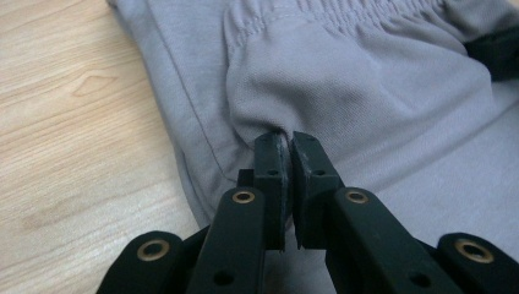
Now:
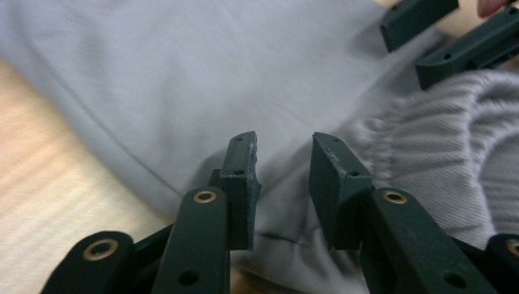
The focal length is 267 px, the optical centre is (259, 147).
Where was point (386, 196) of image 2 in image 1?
on the gripper
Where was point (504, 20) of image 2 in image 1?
moved
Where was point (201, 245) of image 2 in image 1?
on the gripper
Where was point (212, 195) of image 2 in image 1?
on the gripper
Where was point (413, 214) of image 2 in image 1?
on the gripper
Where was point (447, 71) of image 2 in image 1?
out of view
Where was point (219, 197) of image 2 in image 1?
on the gripper
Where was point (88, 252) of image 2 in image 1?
on the gripper
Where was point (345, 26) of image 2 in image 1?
out of view
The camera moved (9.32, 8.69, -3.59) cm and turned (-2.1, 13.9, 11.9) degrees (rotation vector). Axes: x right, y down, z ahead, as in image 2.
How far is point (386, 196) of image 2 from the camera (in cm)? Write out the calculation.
Same point in image 1: it moves with the camera, so can't triangulate
Depth ≈ 7.0 cm
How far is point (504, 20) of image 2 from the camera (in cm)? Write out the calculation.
Same point in image 1: it moved, so can't triangulate
Depth ≈ 9.7 cm
